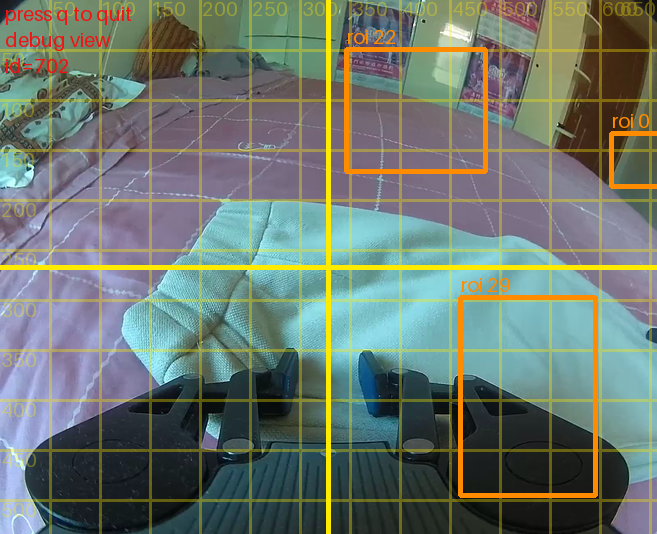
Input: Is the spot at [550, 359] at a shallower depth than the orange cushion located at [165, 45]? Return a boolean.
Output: True
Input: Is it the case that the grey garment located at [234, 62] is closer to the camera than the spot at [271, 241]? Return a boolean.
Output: False
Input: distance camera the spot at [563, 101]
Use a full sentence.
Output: The spot at [563, 101] appears at a camera distance of 134.2 cm.
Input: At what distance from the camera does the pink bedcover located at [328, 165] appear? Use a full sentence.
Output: Relative to the camera, the pink bedcover located at [328, 165] sits at a depth of 39.7 cm.
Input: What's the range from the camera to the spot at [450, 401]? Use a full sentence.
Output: Along the camera's viewing axis, the spot at [450, 401] is 9.0 cm out.
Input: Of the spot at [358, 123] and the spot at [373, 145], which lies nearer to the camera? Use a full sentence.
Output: Checking the spot at [358, 123] against the spot at [373, 145], the one with less depth is the spot at [373, 145].
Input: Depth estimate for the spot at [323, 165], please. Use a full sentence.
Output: Seen from the camera, the spot at [323, 165] lies at a depth of 39.5 cm.
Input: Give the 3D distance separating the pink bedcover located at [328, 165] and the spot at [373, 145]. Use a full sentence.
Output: The pink bedcover located at [328, 165] and the spot at [373, 145] are 12.8 cm apart.
